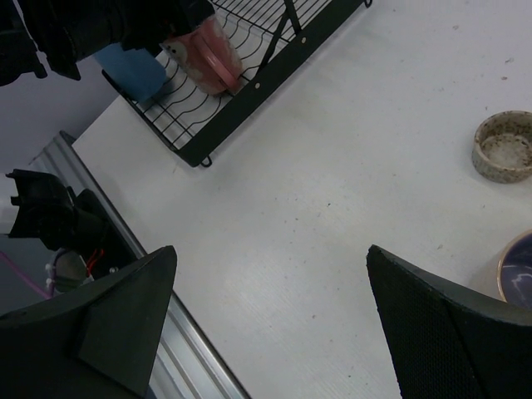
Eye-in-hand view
### Is the speckled cup at column 503, row 137 less than 820 mm from where the fingers end? Answer yes or no.
yes

